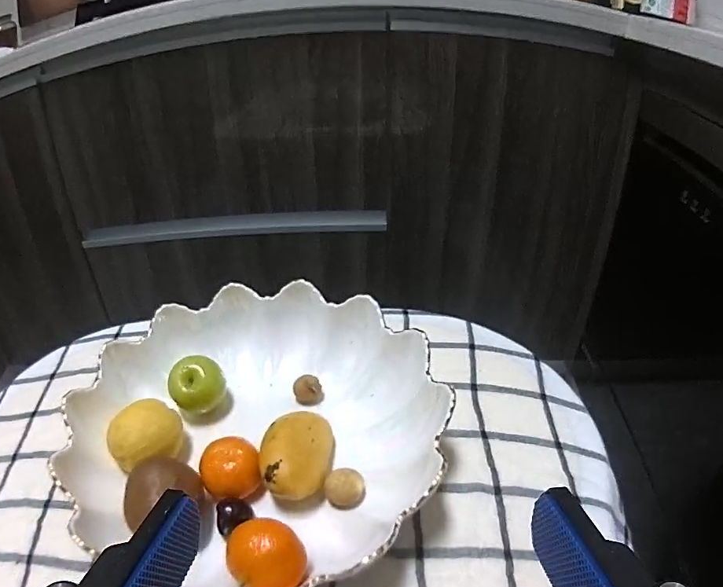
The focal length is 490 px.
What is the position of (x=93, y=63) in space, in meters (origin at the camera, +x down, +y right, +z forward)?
(-0.397, -0.437, 0.651)

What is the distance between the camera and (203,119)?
72.9 cm

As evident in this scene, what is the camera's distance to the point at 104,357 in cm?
36.1

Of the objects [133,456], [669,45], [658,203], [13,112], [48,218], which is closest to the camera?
[133,456]

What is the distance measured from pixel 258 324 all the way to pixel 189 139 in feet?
1.557

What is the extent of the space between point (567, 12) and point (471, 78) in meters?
0.191

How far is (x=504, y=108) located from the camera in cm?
71.2

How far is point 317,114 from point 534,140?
352 mm

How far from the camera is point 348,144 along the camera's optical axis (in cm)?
76.0

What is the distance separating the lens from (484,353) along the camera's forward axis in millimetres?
451

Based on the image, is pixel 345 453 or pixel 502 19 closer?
pixel 345 453

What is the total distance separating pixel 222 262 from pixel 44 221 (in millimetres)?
390

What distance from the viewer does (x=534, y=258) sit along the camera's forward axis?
2.849 ft

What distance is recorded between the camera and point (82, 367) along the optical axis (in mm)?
449

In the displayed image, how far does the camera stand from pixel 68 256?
859 millimetres

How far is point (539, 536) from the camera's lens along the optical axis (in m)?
0.102

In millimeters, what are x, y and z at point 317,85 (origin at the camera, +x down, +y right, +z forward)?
(-325, -67, 703)

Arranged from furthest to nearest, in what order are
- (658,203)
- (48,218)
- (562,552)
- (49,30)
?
(49,30), (48,218), (658,203), (562,552)

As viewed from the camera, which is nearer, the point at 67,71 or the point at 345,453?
the point at 345,453

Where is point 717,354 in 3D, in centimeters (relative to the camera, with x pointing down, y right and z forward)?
(6.1, 45.0, 49.0)

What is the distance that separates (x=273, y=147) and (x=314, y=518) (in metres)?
0.614

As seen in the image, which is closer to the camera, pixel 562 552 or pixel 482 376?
pixel 562 552

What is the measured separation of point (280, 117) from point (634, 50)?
58.3cm
